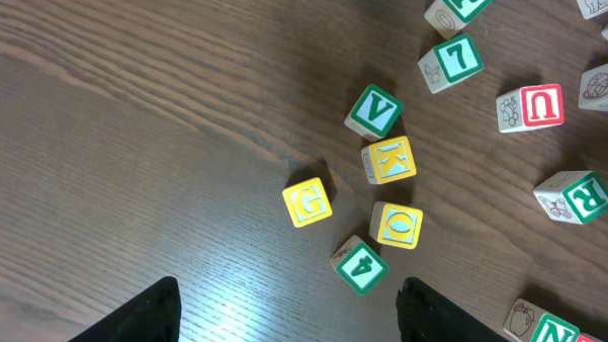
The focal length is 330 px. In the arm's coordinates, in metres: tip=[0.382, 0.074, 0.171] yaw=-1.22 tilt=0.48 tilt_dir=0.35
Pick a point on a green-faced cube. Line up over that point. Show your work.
Green-faced cube: at (571, 195)
Where the gripper would land: (285, 226)
Offset right in the image ≈ 0.210 m
Offset up in the image ≈ 0.027 m
Image right, in the arm's axes = (cos(yaw), sin(yaw)) = (cos(-1.22), sin(-1.22)) = (0.344, -0.939)
Image up, in the arm's axes = (-sin(yaw), cos(yaw)) = (0.939, 0.344)
Move = offset right × image right + offset up × image up = 0.210 × (0.344, -0.939) + 0.027 × (0.939, 0.344) = (0.098, -0.188) m
New position = tip + move = (0.382, 0.074) + (0.098, -0.188) = (0.480, -0.114) m
Length of the move = √(0.098² + (-0.188)²) = 0.212 m
Lined up to begin with (within 0.02 m)? 0.212 ≥ 0.02, so no
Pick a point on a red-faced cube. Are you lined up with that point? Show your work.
Red-faced cube: at (530, 107)
Where the gripper would land: (285, 226)
Offset right in the image ≈ 0.181 m
Offset up in the image ≈ 0.093 m
Image right, in the arm's axes = (cos(yaw), sin(yaw)) = (cos(-1.22), sin(-1.22)) = (0.344, -0.939)
Image up, in the arm's axes = (-sin(yaw), cos(yaw)) = (0.939, 0.344)
Move = offset right × image right + offset up × image up = 0.181 × (0.344, -0.939) + 0.093 × (0.939, 0.344) = (0.150, -0.138) m
New position = tip + move = (0.382, 0.074) + (0.150, -0.138) = (0.532, -0.064) m
Length of the move = √(0.150² + (-0.138)²) = 0.204 m
Lined up (within 0.02 m)? 0.204 ≥ 0.02, so no
